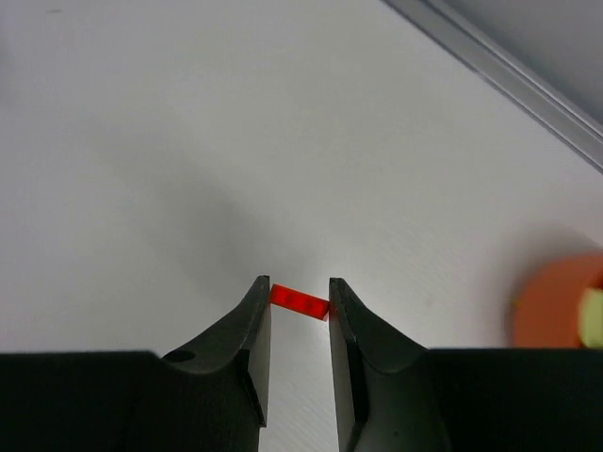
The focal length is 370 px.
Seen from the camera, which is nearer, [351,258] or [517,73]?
[351,258]

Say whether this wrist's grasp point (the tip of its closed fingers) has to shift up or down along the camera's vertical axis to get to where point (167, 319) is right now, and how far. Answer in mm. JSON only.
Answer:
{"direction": "down", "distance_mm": 58}

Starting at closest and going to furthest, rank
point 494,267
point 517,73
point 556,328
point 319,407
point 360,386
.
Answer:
point 360,386, point 556,328, point 319,407, point 494,267, point 517,73

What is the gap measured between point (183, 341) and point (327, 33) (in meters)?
0.33

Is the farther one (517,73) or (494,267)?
(517,73)

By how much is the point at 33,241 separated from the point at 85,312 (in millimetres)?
81

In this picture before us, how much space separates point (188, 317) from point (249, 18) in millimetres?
300

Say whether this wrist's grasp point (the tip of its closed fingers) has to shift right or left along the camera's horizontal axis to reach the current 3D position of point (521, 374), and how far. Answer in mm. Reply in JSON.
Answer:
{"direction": "right", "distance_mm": 22}

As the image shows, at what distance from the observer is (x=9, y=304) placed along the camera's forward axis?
32.6 cm

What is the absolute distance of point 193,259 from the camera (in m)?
0.34

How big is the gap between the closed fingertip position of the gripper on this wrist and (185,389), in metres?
0.10

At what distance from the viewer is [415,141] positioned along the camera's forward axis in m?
0.36

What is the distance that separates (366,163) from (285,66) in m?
0.13

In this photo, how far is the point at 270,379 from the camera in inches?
12.92

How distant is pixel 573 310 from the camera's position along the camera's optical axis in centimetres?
26.9

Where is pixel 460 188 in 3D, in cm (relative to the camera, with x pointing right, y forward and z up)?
(14.8, 36.0, 4.1)

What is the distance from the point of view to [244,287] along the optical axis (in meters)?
0.34

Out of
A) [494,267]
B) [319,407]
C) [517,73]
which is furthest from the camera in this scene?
[517,73]

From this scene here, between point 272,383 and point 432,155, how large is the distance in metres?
0.26

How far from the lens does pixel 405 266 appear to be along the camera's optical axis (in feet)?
1.14

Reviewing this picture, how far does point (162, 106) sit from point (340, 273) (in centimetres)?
23.4

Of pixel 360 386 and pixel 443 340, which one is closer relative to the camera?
pixel 360 386

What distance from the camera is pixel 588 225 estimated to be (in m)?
0.36

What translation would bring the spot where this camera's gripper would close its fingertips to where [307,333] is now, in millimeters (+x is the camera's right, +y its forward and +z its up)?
(2, 186, -72)

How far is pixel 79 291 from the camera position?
330mm

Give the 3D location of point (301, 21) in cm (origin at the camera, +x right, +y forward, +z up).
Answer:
(-0.8, 37.5, 21.3)

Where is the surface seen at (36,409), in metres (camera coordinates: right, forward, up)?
(-0.023, 0.031, -0.015)
